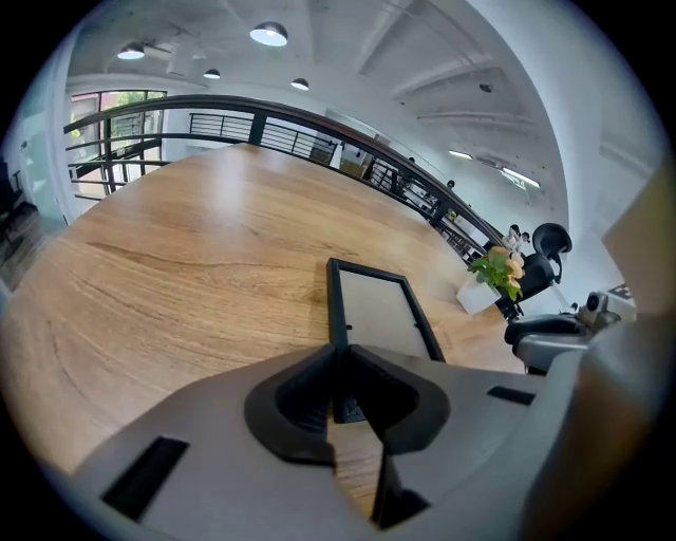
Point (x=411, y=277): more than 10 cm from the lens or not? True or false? True.
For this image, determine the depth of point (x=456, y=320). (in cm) 23.0 cm.
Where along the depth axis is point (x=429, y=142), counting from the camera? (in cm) 403.1 cm.
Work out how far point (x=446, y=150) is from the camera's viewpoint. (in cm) 392.3 cm.
